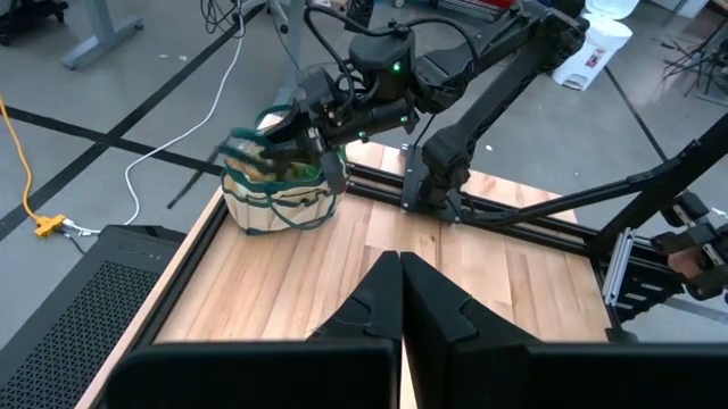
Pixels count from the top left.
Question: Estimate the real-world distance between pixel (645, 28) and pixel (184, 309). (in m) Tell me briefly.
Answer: The distance of pixel (645, 28) from pixel (184, 309) is about 6.705 m.

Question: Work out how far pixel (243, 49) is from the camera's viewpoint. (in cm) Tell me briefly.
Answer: The estimated depth of pixel (243, 49) from the camera is 272.2 cm.

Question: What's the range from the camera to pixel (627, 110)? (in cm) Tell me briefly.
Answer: Pixel (627, 110) lies at roughly 352.7 cm from the camera.

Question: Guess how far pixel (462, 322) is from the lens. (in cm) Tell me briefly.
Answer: The estimated depth of pixel (462, 322) from the camera is 6.5 cm.

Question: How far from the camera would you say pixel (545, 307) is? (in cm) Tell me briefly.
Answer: The distance between the lens and pixel (545, 307) is 66.3 cm.

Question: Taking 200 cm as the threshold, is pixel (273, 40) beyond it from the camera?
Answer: yes

